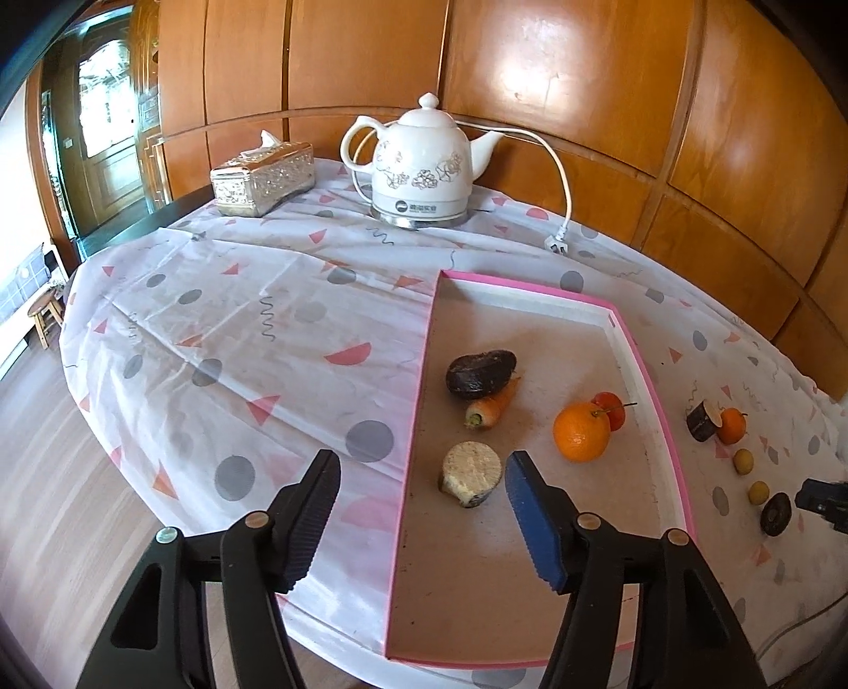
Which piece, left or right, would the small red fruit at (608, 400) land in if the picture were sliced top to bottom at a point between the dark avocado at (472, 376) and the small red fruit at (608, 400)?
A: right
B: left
A

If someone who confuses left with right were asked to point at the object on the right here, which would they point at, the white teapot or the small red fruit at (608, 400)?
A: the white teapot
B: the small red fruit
A

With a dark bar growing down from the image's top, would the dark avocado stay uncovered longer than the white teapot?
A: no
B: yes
B

